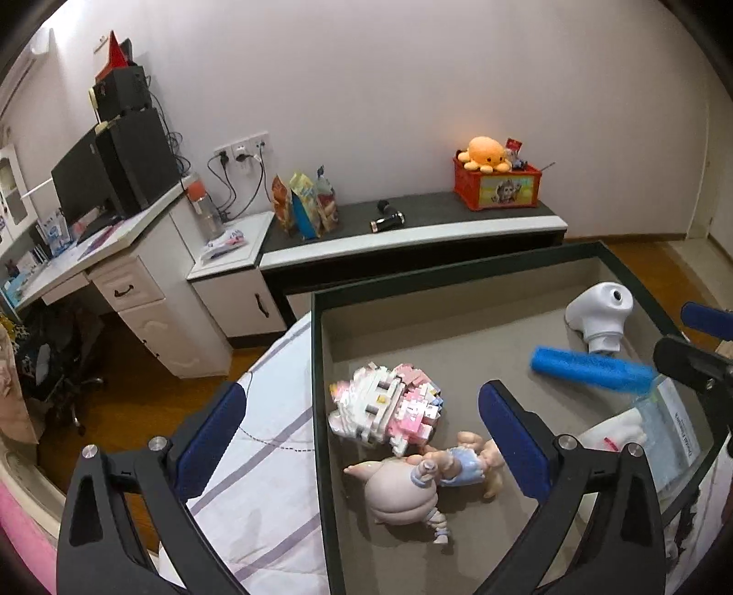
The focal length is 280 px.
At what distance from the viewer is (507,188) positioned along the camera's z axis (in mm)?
923

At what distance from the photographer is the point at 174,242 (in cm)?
85.2

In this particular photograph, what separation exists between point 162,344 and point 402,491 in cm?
115.7

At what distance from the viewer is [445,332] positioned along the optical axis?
0.224 m

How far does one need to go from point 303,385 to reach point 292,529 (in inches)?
4.45

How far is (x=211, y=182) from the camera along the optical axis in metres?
1.029

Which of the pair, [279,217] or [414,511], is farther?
[279,217]

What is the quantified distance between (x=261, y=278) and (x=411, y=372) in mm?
862

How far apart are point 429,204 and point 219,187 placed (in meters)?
0.896

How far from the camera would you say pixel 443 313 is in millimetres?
226

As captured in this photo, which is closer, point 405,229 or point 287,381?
point 287,381

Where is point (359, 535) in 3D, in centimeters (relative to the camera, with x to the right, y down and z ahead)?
(0.0, 13.8, 12.5)

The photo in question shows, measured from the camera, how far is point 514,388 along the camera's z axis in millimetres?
177

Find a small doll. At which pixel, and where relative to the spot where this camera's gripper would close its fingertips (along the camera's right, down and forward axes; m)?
[425,476], offset (0.031, 0.048, -0.018)

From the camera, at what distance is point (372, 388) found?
145 mm

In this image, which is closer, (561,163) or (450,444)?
(450,444)

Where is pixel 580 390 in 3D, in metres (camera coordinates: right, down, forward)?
(0.169, 0.068, 0.160)

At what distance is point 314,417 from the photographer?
0.136 meters

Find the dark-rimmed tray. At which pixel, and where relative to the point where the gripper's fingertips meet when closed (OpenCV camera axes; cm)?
(316, 411), offset (-2.2, 2.3, 0.8)
